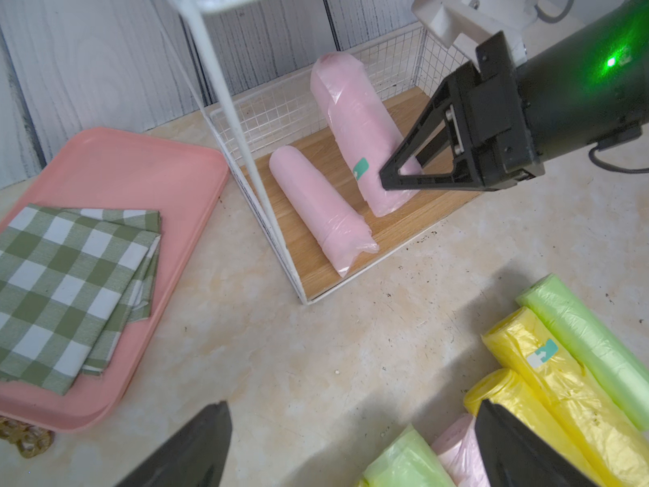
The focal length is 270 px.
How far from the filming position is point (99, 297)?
281mm

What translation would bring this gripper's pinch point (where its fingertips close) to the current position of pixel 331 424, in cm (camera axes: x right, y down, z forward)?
(-0.1, 9.4, 14.1)

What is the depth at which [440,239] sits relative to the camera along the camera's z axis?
0.303 metres

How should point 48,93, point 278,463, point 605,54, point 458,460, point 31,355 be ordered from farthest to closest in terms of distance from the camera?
point 48,93 → point 31,355 → point 278,463 → point 458,460 → point 605,54

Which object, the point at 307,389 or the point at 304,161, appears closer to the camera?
the point at 307,389

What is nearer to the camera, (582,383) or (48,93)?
(582,383)

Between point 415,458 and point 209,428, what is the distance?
16.6 centimetres

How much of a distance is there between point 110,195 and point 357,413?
0.362 meters

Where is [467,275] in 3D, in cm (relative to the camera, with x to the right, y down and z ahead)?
(15.6, 3.3, 28.3)

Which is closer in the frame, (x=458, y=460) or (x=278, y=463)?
(x=458, y=460)

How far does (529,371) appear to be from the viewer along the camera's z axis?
204mm

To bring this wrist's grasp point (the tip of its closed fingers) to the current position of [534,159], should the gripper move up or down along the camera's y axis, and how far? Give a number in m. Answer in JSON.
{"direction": "up", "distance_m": 0.096}

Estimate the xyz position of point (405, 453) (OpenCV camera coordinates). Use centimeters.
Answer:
(5.7, 13.9, 18.2)

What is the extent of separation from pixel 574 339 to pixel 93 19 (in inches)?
22.29

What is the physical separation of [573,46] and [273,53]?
40.3cm

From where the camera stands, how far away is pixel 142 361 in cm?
26.8

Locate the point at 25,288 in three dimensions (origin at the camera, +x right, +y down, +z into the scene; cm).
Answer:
(-28.9, 4.2, 28.9)

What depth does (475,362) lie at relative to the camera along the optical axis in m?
0.247

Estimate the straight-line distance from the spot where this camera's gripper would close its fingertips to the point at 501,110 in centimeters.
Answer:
14.9

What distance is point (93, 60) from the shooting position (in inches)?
13.98

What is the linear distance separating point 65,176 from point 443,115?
436mm

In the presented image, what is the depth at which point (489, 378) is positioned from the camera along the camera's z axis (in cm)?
22.3

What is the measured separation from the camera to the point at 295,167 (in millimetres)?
290

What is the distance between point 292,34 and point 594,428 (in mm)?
543

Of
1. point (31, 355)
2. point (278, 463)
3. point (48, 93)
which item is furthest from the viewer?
point (48, 93)

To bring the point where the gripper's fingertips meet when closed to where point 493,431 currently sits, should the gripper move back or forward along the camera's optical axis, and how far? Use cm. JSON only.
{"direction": "back", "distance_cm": 1.7}

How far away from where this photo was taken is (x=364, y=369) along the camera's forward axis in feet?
0.823
